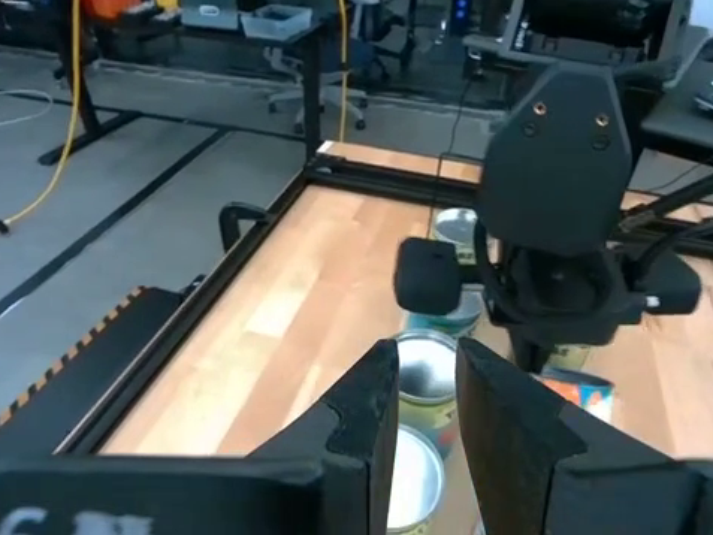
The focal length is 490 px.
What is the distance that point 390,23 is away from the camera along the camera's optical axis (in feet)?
11.64

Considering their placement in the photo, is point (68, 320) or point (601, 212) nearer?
point (601, 212)

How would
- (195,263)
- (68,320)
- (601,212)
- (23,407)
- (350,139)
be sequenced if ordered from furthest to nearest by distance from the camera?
(350,139) > (195,263) > (68,320) > (23,407) > (601,212)

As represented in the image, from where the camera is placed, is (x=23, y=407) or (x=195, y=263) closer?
(x=23, y=407)

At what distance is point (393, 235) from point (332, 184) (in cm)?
17.0

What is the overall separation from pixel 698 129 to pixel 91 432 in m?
1.13

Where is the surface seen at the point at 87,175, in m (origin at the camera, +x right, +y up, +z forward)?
(-1.435, 0.491, 2.649)

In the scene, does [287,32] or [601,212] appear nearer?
[601,212]

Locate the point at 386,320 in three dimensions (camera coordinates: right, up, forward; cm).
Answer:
(3.7, -6.5, 59.4)

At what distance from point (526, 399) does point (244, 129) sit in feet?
10.84

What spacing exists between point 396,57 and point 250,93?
112.6 cm

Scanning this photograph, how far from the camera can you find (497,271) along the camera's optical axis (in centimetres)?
30.7

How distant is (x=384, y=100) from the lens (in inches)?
140.87

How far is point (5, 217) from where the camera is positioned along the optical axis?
2322 millimetres

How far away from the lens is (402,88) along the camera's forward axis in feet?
11.68

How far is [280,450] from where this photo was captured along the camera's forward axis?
60 mm

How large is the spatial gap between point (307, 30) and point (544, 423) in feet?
7.15

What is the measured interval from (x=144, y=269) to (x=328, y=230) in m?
1.55

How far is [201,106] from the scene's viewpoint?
3.41 metres

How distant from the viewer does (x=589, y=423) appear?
66 mm

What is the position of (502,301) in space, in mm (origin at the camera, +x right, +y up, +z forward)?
(92, -21, 298)

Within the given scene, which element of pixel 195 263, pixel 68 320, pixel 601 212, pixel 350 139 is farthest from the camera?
pixel 350 139

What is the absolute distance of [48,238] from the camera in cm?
219.7
